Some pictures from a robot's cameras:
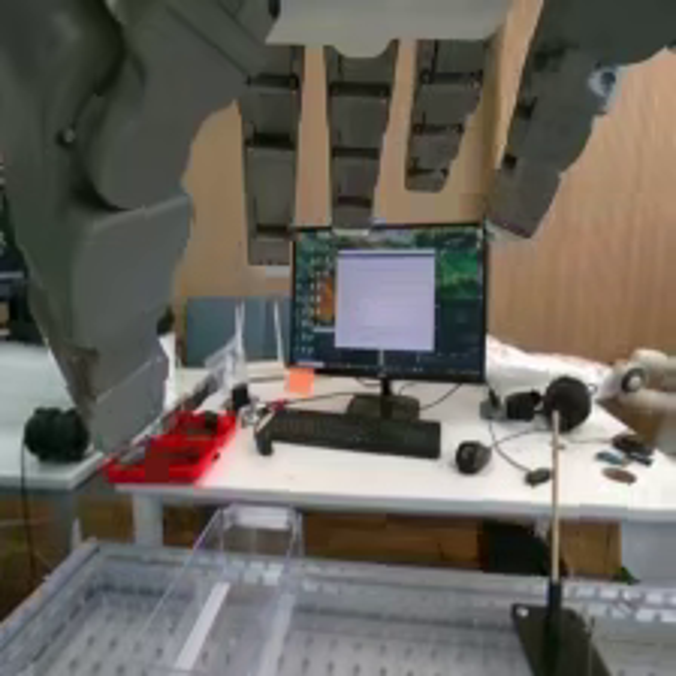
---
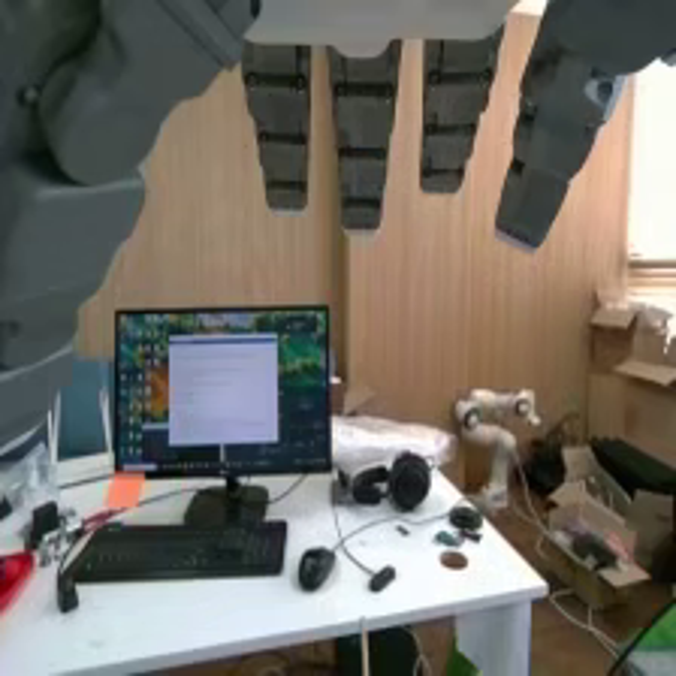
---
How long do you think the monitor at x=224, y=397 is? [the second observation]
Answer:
53.1 cm.
